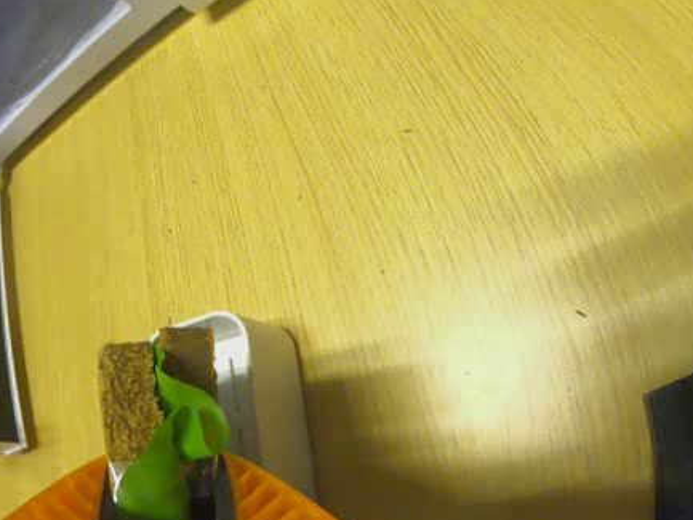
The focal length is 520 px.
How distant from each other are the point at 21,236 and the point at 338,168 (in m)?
0.33

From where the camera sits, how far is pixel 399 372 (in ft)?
0.84

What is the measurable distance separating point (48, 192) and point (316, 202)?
27.6 cm

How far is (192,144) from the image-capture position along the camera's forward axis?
34.6cm

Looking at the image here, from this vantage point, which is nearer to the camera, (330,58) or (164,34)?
(330,58)

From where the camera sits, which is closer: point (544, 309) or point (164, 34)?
point (544, 309)

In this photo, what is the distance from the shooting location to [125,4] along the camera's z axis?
0.35m

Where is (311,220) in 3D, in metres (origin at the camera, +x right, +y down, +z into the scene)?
(-0.019, -0.026, 0.296)

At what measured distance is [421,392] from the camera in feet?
0.82

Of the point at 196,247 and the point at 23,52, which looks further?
the point at 23,52

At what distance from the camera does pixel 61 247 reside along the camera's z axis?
390 millimetres

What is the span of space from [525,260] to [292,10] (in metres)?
0.25

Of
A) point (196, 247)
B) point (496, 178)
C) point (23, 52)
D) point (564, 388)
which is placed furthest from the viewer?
point (23, 52)

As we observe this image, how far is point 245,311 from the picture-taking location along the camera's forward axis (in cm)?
30.1

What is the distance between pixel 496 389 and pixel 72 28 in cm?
44.5

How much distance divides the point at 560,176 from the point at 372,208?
0.339ft

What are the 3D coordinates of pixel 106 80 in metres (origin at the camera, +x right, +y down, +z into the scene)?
(-0.205, -0.189, 0.410)

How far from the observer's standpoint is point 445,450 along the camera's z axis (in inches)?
9.36

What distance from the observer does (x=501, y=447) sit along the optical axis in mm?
227

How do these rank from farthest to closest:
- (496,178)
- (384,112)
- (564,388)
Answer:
(384,112), (496,178), (564,388)

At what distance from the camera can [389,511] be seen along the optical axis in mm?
241

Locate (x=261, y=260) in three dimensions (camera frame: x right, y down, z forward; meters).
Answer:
(-0.049, 0.000, 0.304)

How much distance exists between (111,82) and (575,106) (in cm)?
37.6
